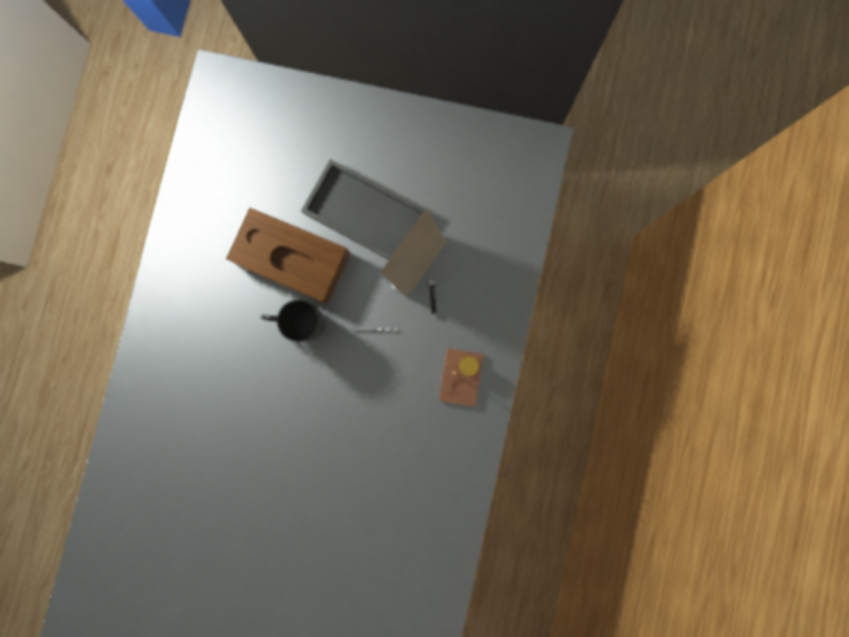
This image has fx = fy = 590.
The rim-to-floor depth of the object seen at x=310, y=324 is 0.087 m.
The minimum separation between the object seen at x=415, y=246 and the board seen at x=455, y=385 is 0.121 m.
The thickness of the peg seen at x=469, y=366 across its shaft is 0.033 m.
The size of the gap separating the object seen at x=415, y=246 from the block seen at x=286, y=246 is 0.093 m.
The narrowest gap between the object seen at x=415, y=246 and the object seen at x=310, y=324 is 0.129 m.
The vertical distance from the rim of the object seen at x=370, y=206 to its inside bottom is 0.017 m.
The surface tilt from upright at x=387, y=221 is 90°.
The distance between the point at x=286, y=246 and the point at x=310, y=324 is 0.150 m.
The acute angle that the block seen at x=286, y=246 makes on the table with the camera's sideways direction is 23°.
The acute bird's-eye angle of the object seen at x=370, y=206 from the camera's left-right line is 29°.
